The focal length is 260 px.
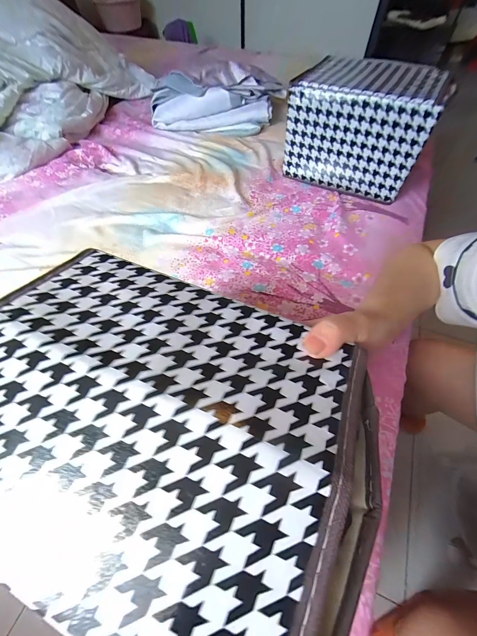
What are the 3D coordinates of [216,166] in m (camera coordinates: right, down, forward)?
(-0.055, -0.384, 0.647)

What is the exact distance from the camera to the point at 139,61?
5.517ft

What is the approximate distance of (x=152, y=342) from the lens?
6.58 inches

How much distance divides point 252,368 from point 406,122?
1.798 feet

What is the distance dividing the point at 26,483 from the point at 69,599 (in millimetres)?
55

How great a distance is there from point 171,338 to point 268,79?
1.020 m

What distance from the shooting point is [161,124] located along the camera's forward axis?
75.2cm

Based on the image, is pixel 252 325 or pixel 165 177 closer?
pixel 252 325

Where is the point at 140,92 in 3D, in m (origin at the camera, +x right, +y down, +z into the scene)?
(-0.364, -0.833, 0.946)

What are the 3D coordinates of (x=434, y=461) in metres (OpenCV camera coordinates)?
(0.537, 0.394, 0.702)

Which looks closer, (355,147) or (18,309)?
(18,309)

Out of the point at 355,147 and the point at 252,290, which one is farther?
the point at 355,147

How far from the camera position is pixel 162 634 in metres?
0.104

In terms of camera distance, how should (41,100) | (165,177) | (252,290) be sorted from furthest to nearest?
1. (41,100)
2. (165,177)
3. (252,290)

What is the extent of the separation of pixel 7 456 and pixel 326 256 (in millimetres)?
457

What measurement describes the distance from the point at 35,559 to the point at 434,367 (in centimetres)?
61.3

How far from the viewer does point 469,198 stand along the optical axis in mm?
1699

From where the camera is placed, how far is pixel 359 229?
49.9 cm

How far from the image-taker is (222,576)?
0.110 metres

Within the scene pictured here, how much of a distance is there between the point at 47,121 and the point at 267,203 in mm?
676

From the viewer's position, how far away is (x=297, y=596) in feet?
0.349

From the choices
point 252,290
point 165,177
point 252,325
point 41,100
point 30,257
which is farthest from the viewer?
point 41,100

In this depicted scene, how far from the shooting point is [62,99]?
29.83 inches
